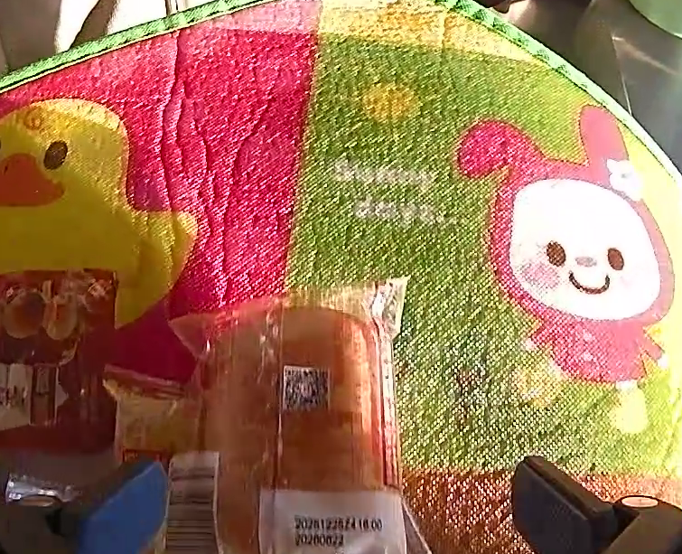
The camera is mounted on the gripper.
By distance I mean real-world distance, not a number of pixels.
Operator: Give an estimate of the distance between point (21, 60) and point (21, 134).
Robot: 38.2 cm
Operator: Give an estimate of the distance between point (94, 229) and point (644, 4).
Robot: 121.3 cm
Operator: Give an estimate of the distance between point (134, 166) and point (361, 552).
Robot: 19.1 cm
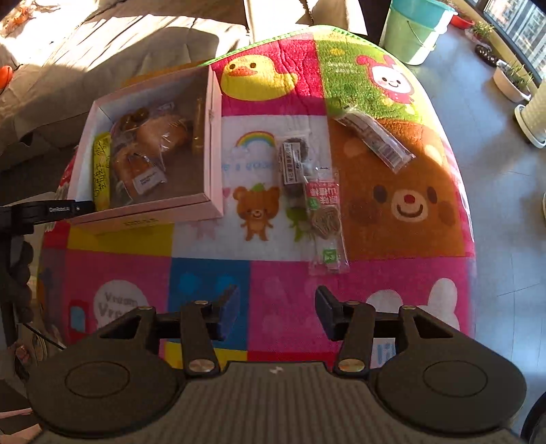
Operator: Give an estimate of the distance between point (153, 102) and point (488, 172).
Robot: 139.5 cm
Operator: Give an estimate of the distance between point (415, 302) and point (74, 317).
Robot: 45.6 cm
Operator: Give an estimate of the distance between point (274, 351) and point (160, 117).
Robot: 31.8 cm
